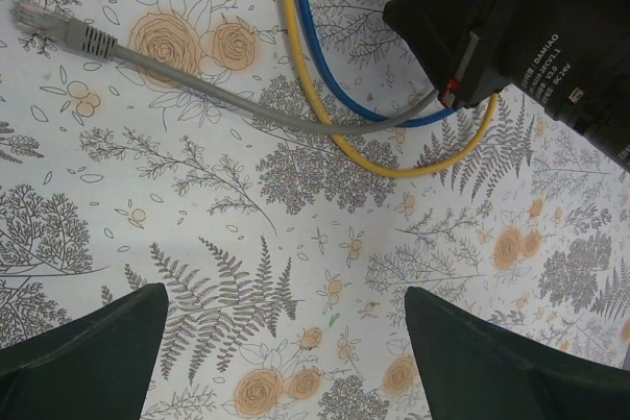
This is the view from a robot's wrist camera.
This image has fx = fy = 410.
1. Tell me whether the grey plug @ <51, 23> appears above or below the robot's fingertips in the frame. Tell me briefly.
In the frame, the grey plug @ <51, 23> is above the robot's fingertips.
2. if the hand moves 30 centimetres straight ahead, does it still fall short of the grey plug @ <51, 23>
No
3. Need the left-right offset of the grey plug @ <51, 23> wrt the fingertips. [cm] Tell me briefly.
11.5 centimetres left to line up with the grey plug @ <51, 23>.
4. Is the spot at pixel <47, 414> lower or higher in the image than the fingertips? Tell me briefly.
In the image, the spot at pixel <47, 414> appears lower than the fingertips.
